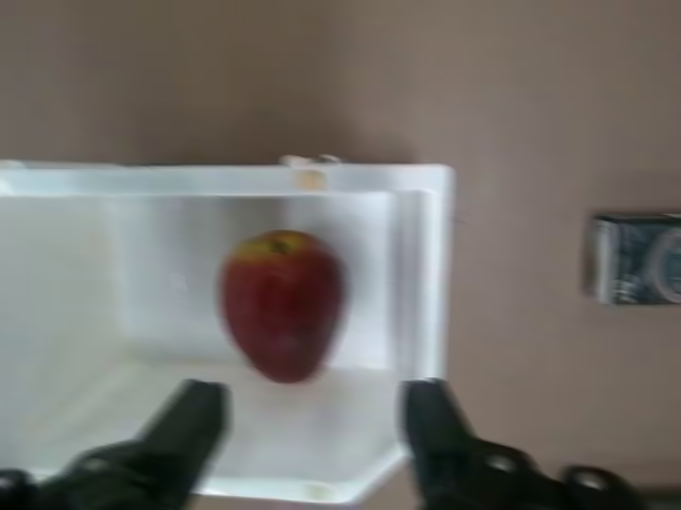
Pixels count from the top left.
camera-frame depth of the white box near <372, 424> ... 9.2 inches.
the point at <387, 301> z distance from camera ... 11.1 inches.
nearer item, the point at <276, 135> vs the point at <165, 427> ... The point at <165, 427>.
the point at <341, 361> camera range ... 11.6 inches.
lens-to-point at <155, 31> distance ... 10.0 inches.
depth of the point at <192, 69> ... 10.2 inches.
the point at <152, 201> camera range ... 10.9 inches.
